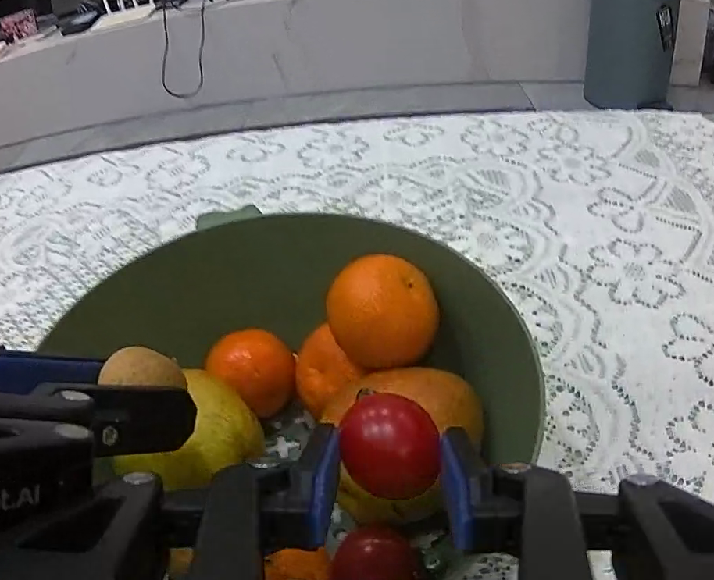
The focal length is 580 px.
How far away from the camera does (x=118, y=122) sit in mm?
1721

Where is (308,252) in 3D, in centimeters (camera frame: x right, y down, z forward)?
(-2.3, -1.7, 27.3)

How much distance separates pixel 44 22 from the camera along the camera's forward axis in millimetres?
1752

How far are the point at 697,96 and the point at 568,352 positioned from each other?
1671 millimetres

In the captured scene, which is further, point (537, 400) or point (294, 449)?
point (294, 449)

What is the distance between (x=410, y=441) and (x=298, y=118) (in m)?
1.523

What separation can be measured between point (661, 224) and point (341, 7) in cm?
138.5

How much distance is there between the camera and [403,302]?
0.228 meters

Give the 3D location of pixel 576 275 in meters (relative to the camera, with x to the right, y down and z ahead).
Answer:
(0.135, -0.010, 0.344)

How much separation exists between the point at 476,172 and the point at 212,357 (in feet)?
0.886

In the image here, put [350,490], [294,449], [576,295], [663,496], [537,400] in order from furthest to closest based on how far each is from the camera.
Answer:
[576,295] > [294,449] > [350,490] > [537,400] > [663,496]

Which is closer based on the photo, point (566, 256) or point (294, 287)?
point (294, 287)

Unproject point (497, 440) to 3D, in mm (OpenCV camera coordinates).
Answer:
(51, 55, 206)

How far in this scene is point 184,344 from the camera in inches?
10.81

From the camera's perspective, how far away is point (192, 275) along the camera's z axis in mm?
270

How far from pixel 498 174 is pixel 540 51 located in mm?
1358

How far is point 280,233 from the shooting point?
272mm

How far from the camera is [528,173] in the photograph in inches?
17.31

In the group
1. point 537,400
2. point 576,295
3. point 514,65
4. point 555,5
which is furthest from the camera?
point 514,65

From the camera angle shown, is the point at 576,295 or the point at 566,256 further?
the point at 566,256

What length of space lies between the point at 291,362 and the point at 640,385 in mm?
177

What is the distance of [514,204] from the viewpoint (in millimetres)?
408

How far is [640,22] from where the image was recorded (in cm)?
126.8
